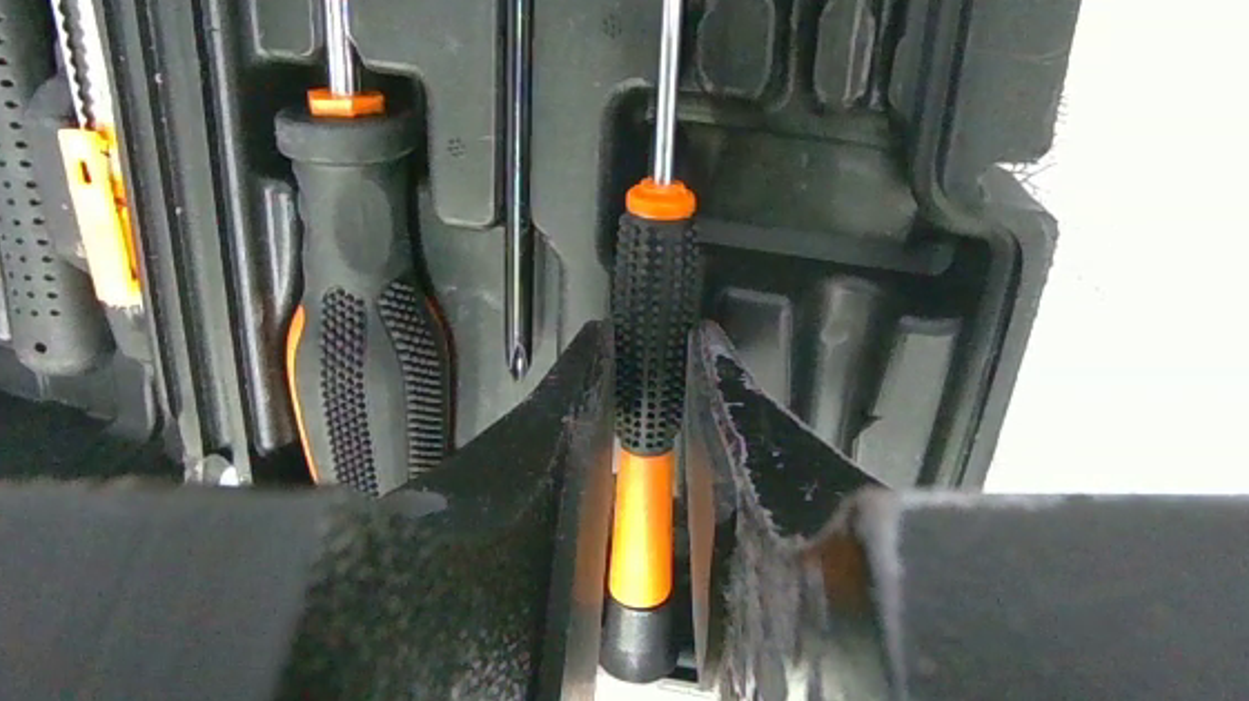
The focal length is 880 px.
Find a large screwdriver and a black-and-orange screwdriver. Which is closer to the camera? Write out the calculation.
Large screwdriver: pixel (368, 348), depth ~ 16.4 cm
Black-and-orange screwdriver: pixel (655, 263), depth ~ 13.5 cm
Compare the depths: 13.5 < 16.4
Closer: black-and-orange screwdriver
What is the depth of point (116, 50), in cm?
15.5
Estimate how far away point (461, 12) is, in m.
0.144
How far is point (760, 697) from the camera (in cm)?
6.6
